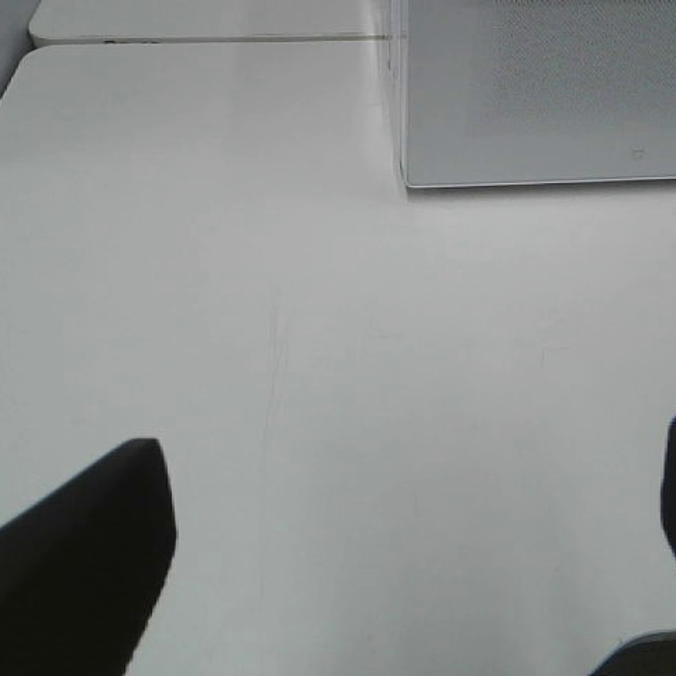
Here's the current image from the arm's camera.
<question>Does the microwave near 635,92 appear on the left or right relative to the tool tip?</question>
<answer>right</answer>
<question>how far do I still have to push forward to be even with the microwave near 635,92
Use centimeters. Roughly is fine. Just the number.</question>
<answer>41</answer>
